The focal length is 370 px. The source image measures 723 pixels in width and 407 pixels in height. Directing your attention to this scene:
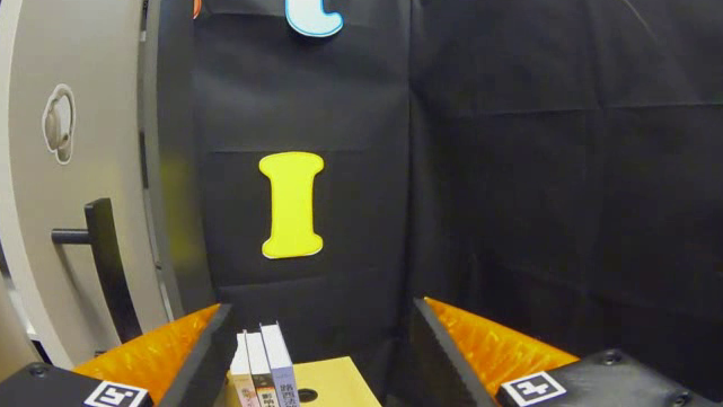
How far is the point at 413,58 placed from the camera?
1020 millimetres

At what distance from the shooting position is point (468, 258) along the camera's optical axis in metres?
0.901

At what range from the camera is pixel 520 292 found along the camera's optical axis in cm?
74.2

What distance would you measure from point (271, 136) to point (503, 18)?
663 millimetres

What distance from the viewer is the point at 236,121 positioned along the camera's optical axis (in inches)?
32.84

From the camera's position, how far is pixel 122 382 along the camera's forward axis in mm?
77

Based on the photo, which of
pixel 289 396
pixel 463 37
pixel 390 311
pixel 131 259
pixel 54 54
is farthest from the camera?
pixel 390 311

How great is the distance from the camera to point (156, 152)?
33.3 centimetres

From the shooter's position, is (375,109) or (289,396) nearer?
(289,396)

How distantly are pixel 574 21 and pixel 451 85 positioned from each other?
403mm

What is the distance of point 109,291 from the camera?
15.4 centimetres

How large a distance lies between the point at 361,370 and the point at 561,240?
0.819 meters

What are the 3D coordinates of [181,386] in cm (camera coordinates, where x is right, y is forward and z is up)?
(-5.0, 8.5, -6.5)

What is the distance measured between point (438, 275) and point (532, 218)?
38.6 centimetres

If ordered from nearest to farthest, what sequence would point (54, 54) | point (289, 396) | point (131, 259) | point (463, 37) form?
point (54, 54), point (131, 259), point (289, 396), point (463, 37)

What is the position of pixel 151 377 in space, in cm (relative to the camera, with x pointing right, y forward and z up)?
(-6.0, 8.5, -6.4)

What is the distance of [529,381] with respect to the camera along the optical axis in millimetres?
78

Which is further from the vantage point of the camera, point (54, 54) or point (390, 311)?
point (390, 311)

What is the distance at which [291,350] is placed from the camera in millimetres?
993

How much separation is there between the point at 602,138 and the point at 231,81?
0.841m

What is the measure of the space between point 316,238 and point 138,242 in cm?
67.0

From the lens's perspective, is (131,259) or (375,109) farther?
(375,109)

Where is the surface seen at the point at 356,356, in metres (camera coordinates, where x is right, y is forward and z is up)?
(0.000, 1.097, -0.576)
